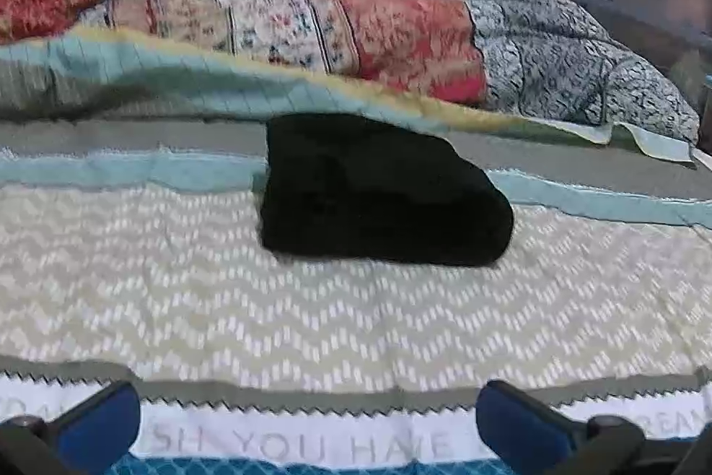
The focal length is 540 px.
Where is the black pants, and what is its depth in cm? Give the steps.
Location: (385, 195)
Endpoints: (264, 183), (505, 196)
Apparent span = sqrt((505 - 264)^2 + (196 - 183)^2) = 241 px
Actual span ≈ 21.2 cm
Distance from the camera = focal length * actual span / apparent span = 540 * 21.2 / 241 = 47.5 cm
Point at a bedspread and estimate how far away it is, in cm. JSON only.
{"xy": [129, 285], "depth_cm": 39.8}
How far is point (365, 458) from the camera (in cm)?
29.5
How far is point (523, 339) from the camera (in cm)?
39.1
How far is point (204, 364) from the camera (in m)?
0.343
